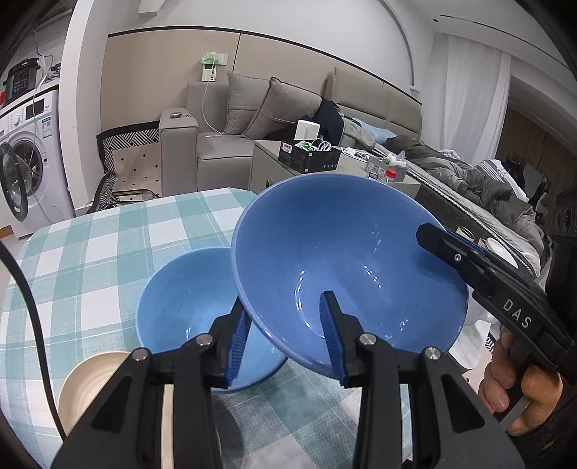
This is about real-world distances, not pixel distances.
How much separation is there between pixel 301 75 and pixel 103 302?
210.4cm

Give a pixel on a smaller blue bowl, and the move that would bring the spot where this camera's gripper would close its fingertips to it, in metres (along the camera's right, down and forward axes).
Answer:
[184, 310], offset (-0.129, 0.055, 0.117)

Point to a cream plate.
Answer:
(90, 382)

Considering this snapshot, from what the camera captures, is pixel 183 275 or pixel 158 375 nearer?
pixel 158 375

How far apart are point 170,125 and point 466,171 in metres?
1.952

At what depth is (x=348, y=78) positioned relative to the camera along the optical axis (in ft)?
5.508

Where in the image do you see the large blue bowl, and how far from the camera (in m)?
[346, 260], 0.205 m

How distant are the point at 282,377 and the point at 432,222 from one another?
24.6cm

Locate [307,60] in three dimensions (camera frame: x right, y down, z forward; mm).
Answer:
(179, -1604, 1496)

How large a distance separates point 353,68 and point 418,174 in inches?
54.33

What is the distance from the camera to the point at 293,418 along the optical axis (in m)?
0.200

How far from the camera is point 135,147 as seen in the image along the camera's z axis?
1317 millimetres

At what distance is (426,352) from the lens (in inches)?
2.52

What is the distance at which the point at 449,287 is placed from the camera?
132 mm

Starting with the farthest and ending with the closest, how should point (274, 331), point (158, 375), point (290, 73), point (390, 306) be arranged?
1. point (290, 73)
2. point (390, 306)
3. point (274, 331)
4. point (158, 375)

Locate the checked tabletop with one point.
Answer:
(90, 253)

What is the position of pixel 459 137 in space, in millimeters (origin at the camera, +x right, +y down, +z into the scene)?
(2387, -1405, 2113)

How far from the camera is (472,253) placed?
0.345 feet

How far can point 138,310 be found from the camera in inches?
7.12

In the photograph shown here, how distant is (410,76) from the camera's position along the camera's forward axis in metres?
2.122

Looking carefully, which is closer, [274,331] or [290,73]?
[274,331]
